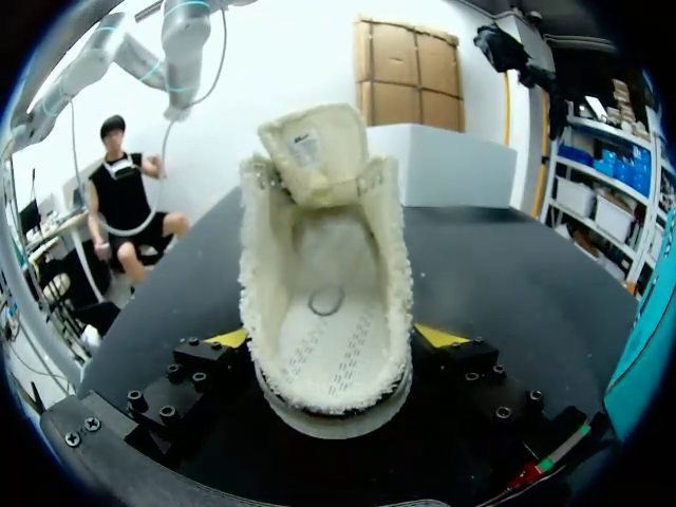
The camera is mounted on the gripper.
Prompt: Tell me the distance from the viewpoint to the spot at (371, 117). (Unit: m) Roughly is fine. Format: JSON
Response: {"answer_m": 1.24}

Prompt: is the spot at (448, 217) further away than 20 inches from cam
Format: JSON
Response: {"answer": false}

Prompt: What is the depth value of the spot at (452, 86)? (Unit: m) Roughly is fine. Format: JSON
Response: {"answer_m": 1.16}

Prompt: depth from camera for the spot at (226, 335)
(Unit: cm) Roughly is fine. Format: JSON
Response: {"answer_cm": 9}

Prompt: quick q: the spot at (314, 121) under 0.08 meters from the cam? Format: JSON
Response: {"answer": false}

